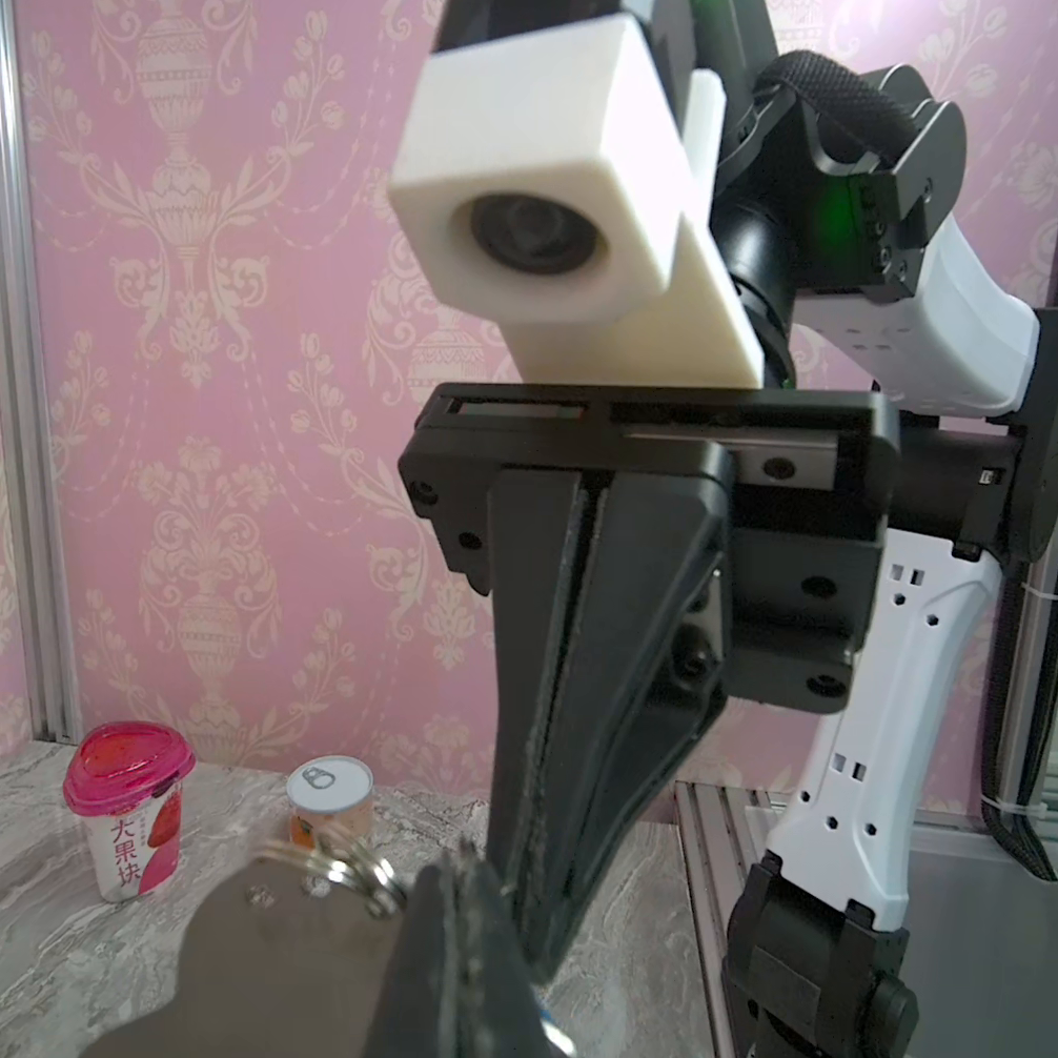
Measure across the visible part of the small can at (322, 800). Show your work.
Actual size ≈ 6.9 cm
Edges: (291, 803), (373, 797)
Size in pixels = √((373 − 291)² + (803 − 797)²) = 82 px
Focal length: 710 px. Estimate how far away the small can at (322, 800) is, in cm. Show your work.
Distance from the camera = focal length × actual size ÷ size in pixels = 710 × 6.9 ÷ 82 = 59.7 cm
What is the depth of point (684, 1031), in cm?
47.4
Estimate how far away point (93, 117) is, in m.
0.724
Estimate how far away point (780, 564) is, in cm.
15.4
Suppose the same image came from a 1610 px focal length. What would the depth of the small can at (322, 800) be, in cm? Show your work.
Distance from the camera = focal length × actual size ÷ size in pixels = 1610 × 6.9 ÷ 82 = 135.5 cm
